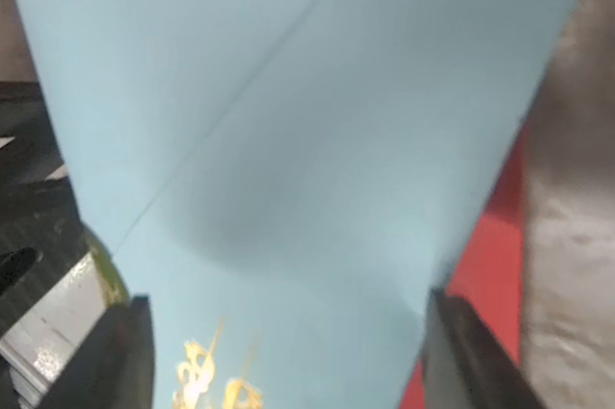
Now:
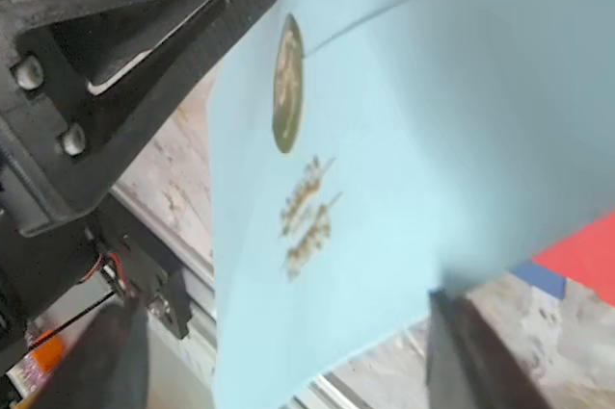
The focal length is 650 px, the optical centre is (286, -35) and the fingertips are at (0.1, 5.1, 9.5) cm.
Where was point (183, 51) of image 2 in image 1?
out of view
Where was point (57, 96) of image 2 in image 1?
out of view
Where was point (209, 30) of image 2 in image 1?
[20, 282]
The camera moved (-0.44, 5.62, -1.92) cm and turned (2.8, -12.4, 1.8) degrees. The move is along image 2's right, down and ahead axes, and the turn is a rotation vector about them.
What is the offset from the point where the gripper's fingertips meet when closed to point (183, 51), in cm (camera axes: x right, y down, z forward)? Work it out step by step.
Same point in image 1: out of view, so can't triangulate
Estimated depth: about 16.4 cm
Right of the camera: about -2.6 cm
Down from the camera: about 2.0 cm
From the fingertips = (right, down, depth) - fingertips = (-2.6, 2.0, 16.4) - (0.1, 5.1, 9.5) = (-2.7, -3.1, 6.9) cm
Between the fingers? no
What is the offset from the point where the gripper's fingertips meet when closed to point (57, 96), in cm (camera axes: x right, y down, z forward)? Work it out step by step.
Same point in image 1: out of view, so can't triangulate
Estimated depth: about 15.3 cm
Right of the camera: about -5.4 cm
Down from the camera: about 2.9 cm
From the fingertips = (right, down, depth) - fingertips = (-5.4, 2.9, 15.3) - (0.1, 5.1, 9.5) = (-5.5, -2.2, 5.8) cm
Between the fingers? no
